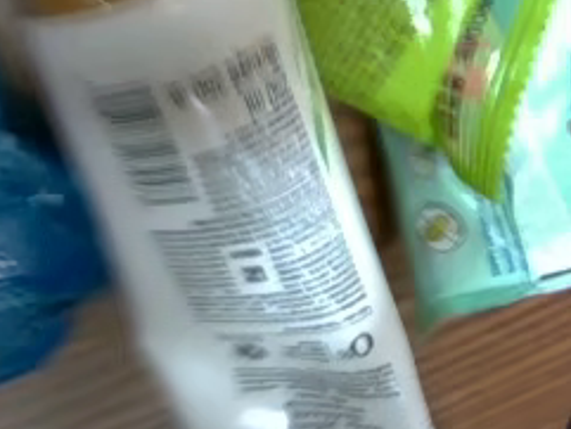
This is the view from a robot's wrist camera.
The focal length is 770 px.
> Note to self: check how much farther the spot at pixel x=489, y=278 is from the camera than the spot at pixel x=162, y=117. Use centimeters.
The front-to-back separation from the spot at pixel x=162, y=117 back to the spot at pixel x=489, y=278 is 6cm.
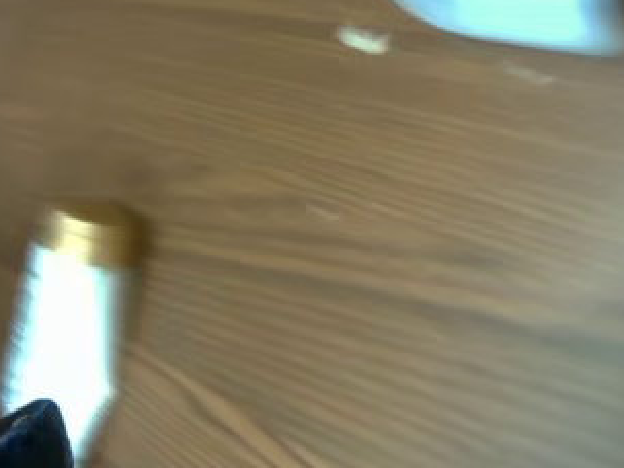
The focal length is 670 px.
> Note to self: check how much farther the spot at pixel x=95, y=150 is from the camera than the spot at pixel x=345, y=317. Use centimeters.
The front-to-back separation from the spot at pixel x=345, y=317 back to the spot at pixel x=95, y=150 is 13cm.
